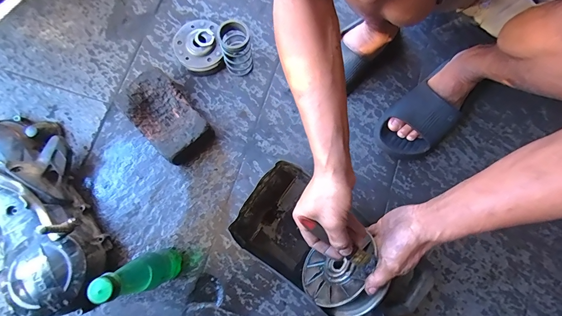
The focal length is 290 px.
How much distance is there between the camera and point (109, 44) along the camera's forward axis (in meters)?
0.627

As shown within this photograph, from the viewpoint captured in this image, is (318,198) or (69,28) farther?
(69,28)

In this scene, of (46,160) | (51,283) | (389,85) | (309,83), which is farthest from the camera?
(389,85)

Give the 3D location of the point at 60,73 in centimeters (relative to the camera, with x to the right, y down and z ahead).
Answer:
(-46.4, -17.9, 61.5)

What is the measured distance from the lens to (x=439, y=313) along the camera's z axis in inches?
21.13

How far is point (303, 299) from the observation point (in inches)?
21.28

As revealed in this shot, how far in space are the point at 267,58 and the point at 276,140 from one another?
183 mm

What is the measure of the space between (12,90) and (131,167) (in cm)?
30.7

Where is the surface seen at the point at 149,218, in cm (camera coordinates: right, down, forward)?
(-25.4, 11.7, 56.3)

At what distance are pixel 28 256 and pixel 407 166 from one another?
689 millimetres

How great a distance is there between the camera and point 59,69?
61.5cm

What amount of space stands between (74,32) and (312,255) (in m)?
0.682

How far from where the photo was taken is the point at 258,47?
2.090 ft

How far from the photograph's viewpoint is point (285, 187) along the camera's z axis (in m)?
0.569

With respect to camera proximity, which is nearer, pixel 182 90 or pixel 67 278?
pixel 67 278

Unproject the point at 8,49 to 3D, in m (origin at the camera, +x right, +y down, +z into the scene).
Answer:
(-0.582, -0.232, 0.623)

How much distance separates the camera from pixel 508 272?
552 mm

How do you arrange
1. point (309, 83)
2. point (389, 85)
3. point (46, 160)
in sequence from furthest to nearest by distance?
1. point (389, 85)
2. point (46, 160)
3. point (309, 83)

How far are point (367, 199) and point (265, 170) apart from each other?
20.9 cm

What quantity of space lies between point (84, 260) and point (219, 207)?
23.5cm

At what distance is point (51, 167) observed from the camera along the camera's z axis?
52.5cm

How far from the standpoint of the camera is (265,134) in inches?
23.54

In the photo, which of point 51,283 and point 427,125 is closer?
point 51,283
